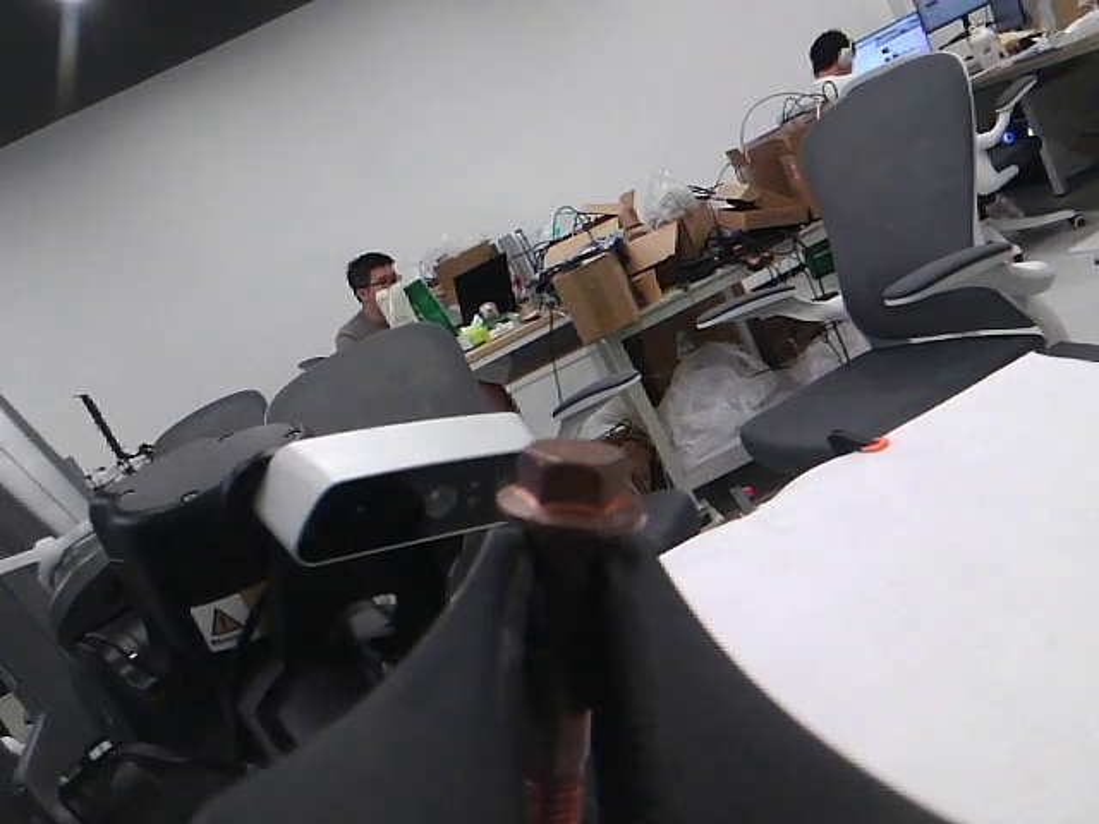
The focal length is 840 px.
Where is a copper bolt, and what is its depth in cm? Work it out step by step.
Pixel: (574, 484)
Edges: (517, 480), (633, 491)
Size in the image = sqrt((633 - 517)^2 + (491 - 480)^2) = 117 px
Real size ≈ 1.6 cm
Distance from the camera = focal length * real size / size in the image = 840 * 1.6 / 117 = 11.5 cm
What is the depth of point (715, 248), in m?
2.54
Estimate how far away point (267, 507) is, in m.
0.20
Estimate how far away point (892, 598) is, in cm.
51.1
